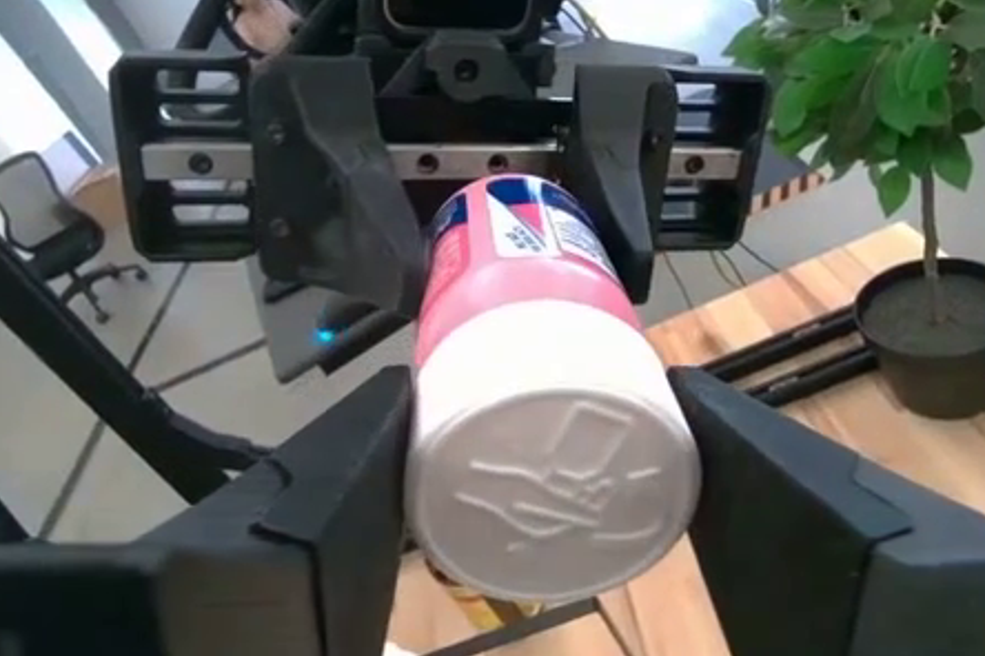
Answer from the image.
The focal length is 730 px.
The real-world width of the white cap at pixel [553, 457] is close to 3cm.
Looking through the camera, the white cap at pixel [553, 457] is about 8cm away.
